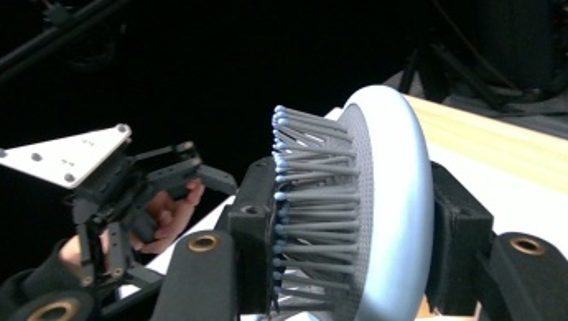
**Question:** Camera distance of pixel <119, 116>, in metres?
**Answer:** About 1.054 m.

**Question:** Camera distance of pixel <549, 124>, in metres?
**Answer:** About 1.246 m.

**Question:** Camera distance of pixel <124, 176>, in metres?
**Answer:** About 0.321 m.

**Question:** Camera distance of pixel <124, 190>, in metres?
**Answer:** About 0.321 m.

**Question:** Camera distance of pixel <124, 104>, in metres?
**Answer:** About 1.050 m.

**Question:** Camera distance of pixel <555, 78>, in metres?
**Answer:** About 1.252 m.

